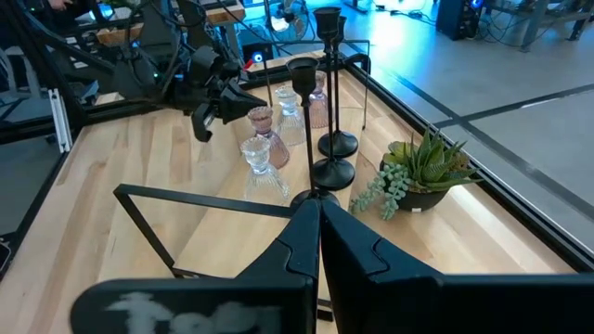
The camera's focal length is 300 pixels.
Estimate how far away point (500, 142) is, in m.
1.85
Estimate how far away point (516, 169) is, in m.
1.67
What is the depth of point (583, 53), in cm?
264.5
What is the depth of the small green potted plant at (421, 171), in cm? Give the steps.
Physical size ≈ 14.7 cm
Opposite edges: (363, 191), (466, 157)
Size in pixels = √((466 − 363)² + (191 − 157)²) = 108 px
Distance from the camera = focal length × physical size / size in pixels = 300 × 14.7 / 108 = 40.8 cm
